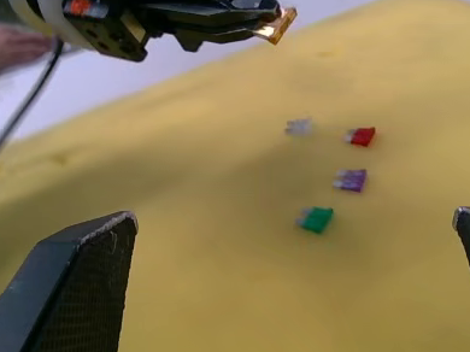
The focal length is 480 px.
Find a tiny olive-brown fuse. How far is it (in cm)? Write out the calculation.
Position in the image: (283, 19)
Endpoints: (264, 39), (294, 8)
Span in the image = √((294 - 264)² + (39 - 8)²) = 43 px
Physical span ≈ 2.0 cm
Depth = focal length · physical span / span in the image = 480 · 2.0 / 43 = 22.3 cm
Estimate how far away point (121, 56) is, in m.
0.253
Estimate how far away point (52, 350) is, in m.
0.062
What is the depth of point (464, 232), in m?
0.103
